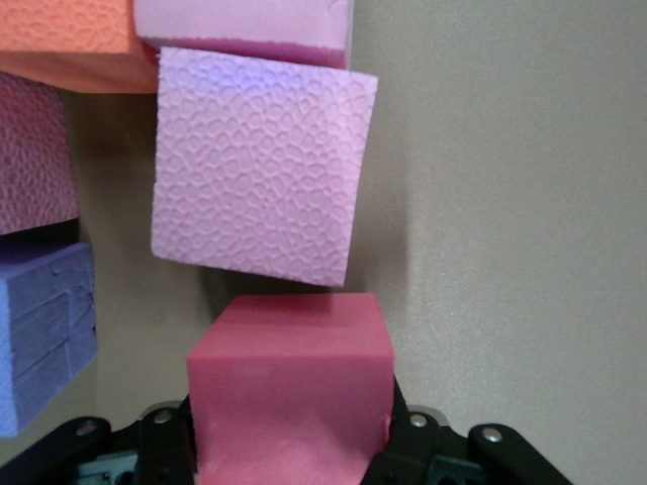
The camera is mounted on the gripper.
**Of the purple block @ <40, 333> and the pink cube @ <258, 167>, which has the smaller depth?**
The pink cube

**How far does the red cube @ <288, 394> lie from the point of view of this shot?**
Around 11.1 centimeters

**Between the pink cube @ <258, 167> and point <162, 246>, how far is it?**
Around 3.8 centimeters

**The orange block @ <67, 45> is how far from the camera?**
Around 10.9 centimeters

